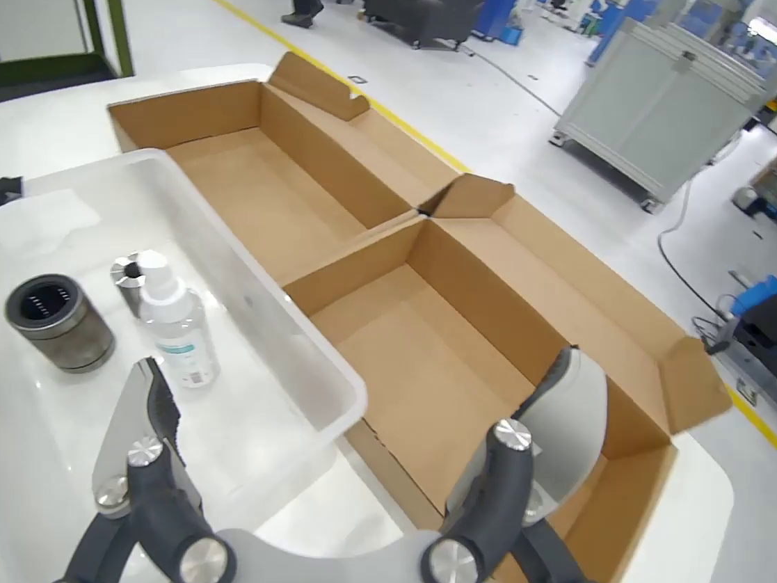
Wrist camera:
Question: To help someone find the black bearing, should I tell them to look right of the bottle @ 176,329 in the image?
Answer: no

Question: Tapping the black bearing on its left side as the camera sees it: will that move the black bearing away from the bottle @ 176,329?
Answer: no

